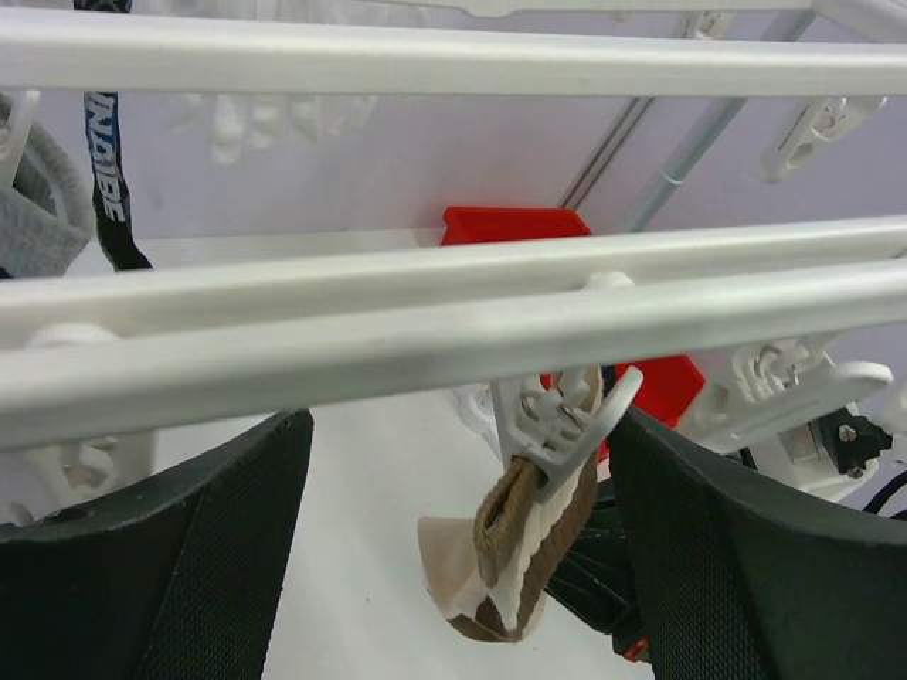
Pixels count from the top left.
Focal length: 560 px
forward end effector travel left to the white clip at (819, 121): 14 centimeters.
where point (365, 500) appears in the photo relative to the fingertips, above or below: Below.
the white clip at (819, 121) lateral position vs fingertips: Right by 15 centimeters.
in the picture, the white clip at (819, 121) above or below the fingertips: Above.
